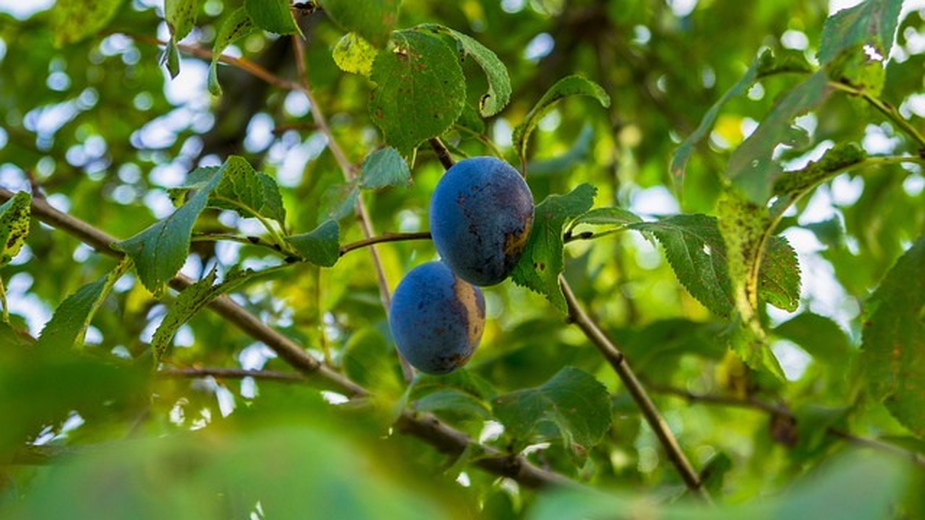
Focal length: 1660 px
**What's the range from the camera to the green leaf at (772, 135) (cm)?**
44.9 cm

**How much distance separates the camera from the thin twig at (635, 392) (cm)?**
60.1 cm

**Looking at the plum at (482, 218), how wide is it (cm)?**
3.1 cm

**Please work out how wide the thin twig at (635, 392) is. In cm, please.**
0.5 cm

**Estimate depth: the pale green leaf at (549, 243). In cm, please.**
51.6 cm

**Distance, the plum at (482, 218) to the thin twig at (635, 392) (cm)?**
12.5 cm

